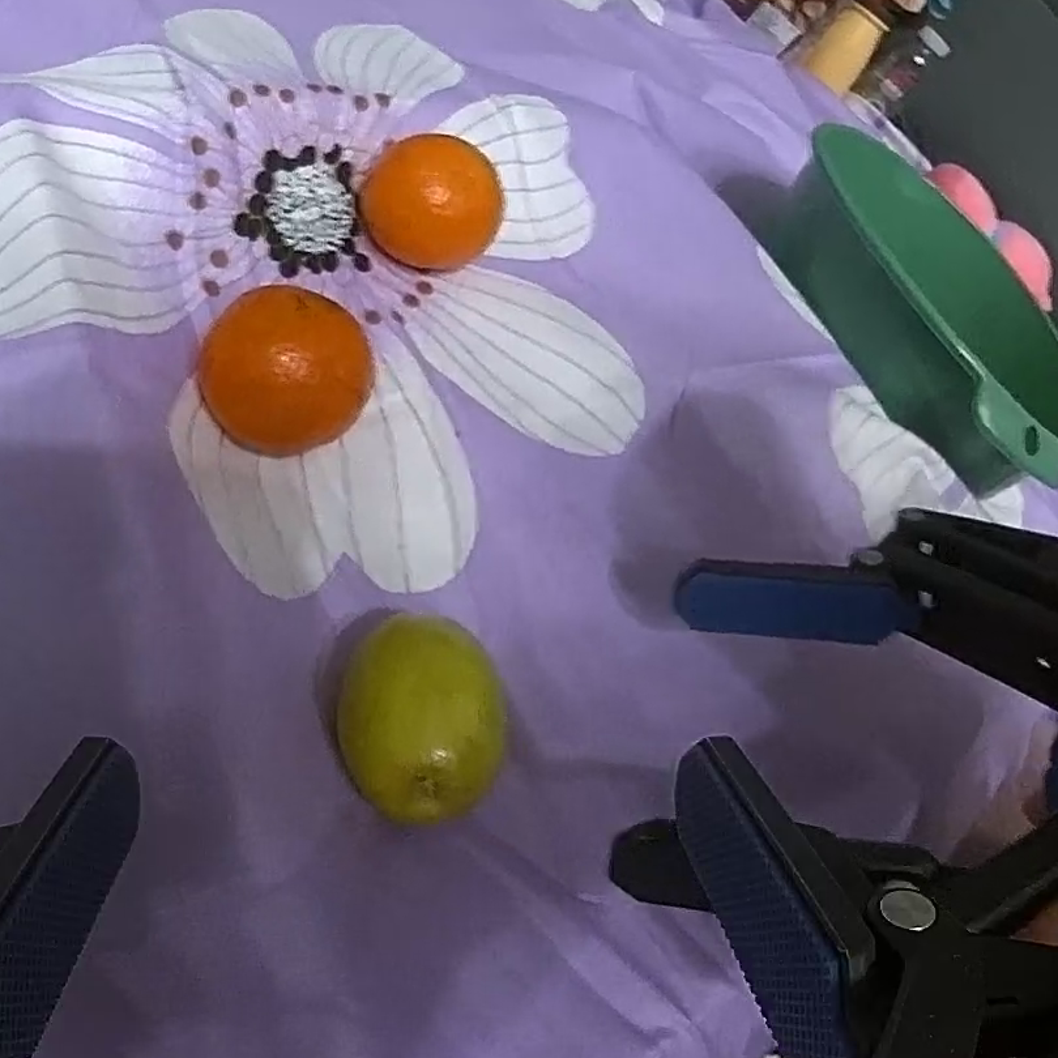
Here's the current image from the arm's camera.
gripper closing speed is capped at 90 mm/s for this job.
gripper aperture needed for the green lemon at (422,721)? About 3.5 centimeters.
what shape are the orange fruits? they're round, like slightly squashed balls.
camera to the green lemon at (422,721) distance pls About 14.5 centimeters.
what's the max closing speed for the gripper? the gripper's closing speed is capped at 90 mm/s.
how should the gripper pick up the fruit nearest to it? gently, around its sides
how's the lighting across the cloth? a bit dim, with soft shadows
